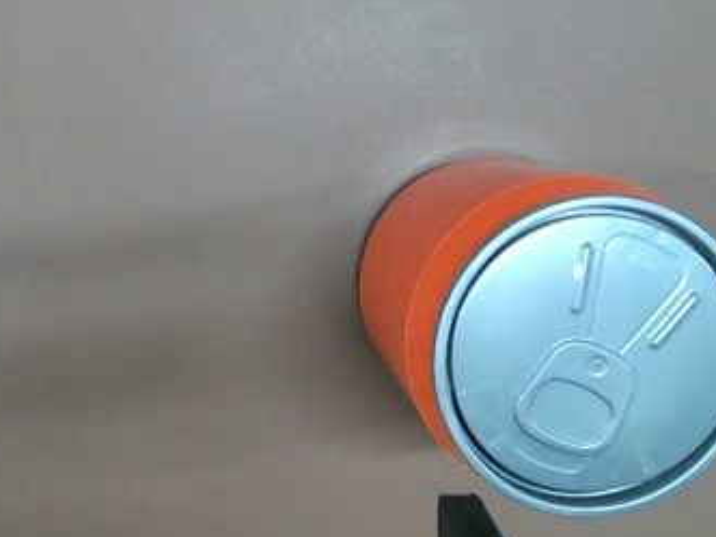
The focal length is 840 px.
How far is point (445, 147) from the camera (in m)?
0.607
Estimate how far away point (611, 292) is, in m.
0.414
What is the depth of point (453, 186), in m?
0.521
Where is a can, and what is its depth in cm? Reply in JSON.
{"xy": [561, 322], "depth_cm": 41.6}
